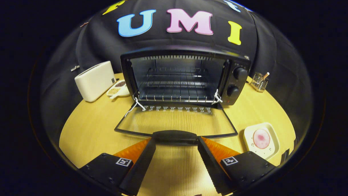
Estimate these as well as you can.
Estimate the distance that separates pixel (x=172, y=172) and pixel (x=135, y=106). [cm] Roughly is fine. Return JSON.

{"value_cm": 24}

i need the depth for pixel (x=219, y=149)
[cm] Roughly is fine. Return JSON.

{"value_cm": 9}

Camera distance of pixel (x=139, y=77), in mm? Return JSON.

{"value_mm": 290}

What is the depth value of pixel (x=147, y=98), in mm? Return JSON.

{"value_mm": 278}

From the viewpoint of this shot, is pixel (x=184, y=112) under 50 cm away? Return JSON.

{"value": true}

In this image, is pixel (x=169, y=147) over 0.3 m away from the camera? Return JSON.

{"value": false}

